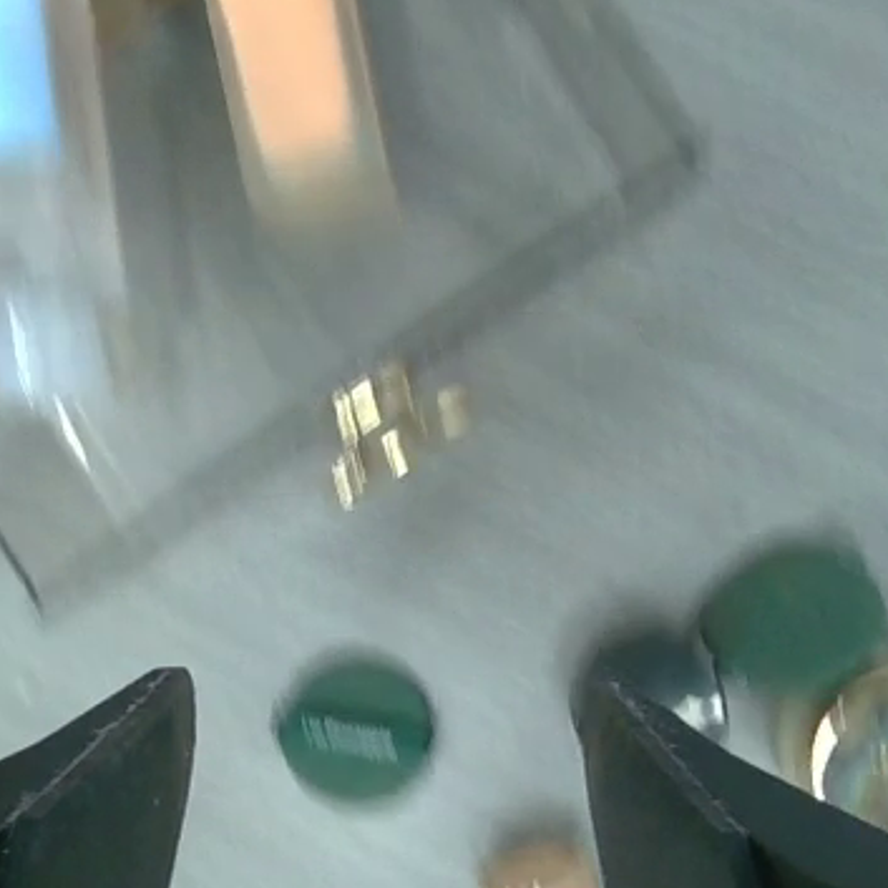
Using screen coordinates where y increases downward, is the dy needed to move a cursor from the bottle at pixel 3,38 to the dark green round disc at pixel 355,730 negative or positive?
=> Positive
Pulling a string tight with the dark green round disc at pixel 355,730 as the anchor and the bottle at pixel 3,38 as the far end, which way does it stretch in the image, left or right?
=> Left
Suppose a pointer is wrongly resting on the dark green round disc at pixel 355,730 instead of the bottle at pixel 3,38. To fix it, should it slide left or right in the picture?
=> Left
Would the dark green round disc at pixel 355,730 need a longer hook than the bottle at pixel 3,38 to pull it in to the camera?
=> Yes
If a photographer sorted just the bottle at pixel 3,38 and the dark green round disc at pixel 355,730 into near and far layers, would the bottle at pixel 3,38 go in the background or the foreground?
=> The foreground
